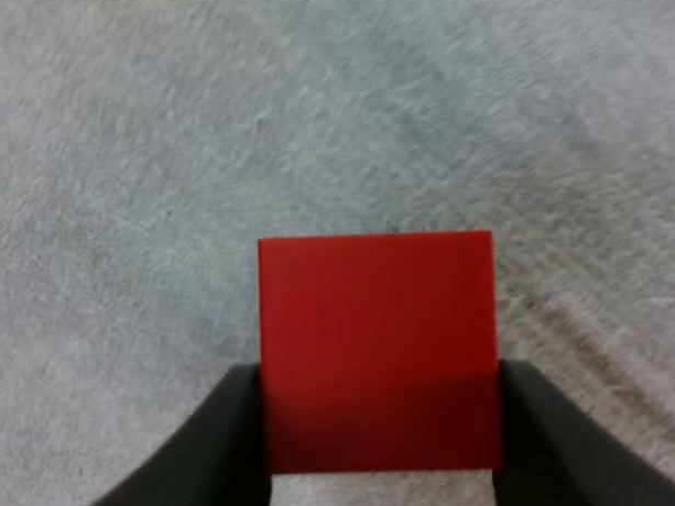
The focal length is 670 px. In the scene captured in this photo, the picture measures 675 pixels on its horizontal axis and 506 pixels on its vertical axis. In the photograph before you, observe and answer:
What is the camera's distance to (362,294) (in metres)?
0.12

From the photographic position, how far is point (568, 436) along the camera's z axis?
0.09 meters

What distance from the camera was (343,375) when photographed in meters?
0.12

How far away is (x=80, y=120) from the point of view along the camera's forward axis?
28.9 cm

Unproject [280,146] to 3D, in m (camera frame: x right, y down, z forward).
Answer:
(-0.024, -0.044, 0.281)

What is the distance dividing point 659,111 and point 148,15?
216mm

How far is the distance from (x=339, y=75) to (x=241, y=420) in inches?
8.18

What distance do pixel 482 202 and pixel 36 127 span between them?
191mm

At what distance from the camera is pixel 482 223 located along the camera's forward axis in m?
0.27

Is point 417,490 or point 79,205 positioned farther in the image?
point 79,205

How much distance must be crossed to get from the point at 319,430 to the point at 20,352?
0.21 meters

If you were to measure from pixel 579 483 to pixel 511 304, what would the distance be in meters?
0.19

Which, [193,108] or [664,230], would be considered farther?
[193,108]

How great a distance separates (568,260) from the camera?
0.873ft

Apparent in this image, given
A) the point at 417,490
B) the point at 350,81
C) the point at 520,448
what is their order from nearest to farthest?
the point at 520,448 < the point at 417,490 < the point at 350,81

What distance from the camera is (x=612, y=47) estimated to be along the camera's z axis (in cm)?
27.6

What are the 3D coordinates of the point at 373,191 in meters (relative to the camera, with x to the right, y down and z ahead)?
(0.015, -0.025, 0.276)

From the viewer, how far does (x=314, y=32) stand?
28.6cm

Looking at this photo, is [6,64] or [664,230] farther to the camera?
[6,64]

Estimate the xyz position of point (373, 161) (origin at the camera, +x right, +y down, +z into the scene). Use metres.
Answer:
(0.015, -0.038, 0.277)

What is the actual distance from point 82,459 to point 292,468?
18.8 cm

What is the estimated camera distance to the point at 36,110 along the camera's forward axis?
29.1 cm

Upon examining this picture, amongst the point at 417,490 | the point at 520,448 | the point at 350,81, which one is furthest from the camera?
the point at 350,81
